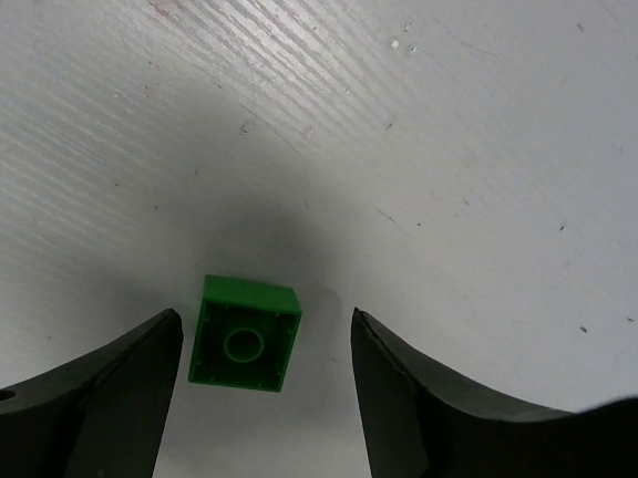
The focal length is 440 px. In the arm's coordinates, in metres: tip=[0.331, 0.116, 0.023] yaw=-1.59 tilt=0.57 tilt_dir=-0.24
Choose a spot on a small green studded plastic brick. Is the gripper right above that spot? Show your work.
Small green studded plastic brick: at (247, 325)
Spot straight below the gripper: (265, 320)
Gap right in the image ≈ -0.007 m
Gap up in the image ≈ 0.003 m
Image right, in the arm's axes = (cos(yaw), sin(yaw)) = (cos(-1.59), sin(-1.59)) = (-0.019, -1.000)
Image up, in the arm's axes = (-sin(yaw), cos(yaw)) = (1.000, -0.019)
Move = gap right × image right + gap up × image up = -0.007 × (-0.019, -1.000) + 0.003 × (1.000, -0.019) = (0.003, 0.007) m
Goal = tip + move = (0.331, 0.116) + (0.003, 0.007) = (0.334, 0.123) m
Length of the move = √(0.003² + 0.007²) = 0.008 m
Lined up (within 0.02 m)? 0.008 < 0.02, so yes
